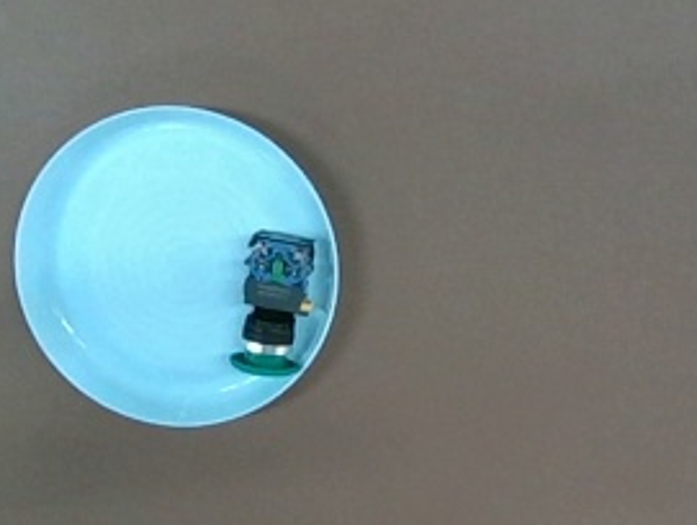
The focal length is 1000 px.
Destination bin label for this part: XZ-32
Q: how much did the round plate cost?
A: Can't tell from the photo.
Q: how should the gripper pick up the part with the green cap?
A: Grip it gently across its dark middle body and lift straight up, keeping clear of the plate's rim.
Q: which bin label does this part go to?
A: XZ-32
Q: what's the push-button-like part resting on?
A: A light blue plate.
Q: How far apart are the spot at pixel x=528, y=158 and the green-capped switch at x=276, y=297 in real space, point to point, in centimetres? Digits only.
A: 16.1
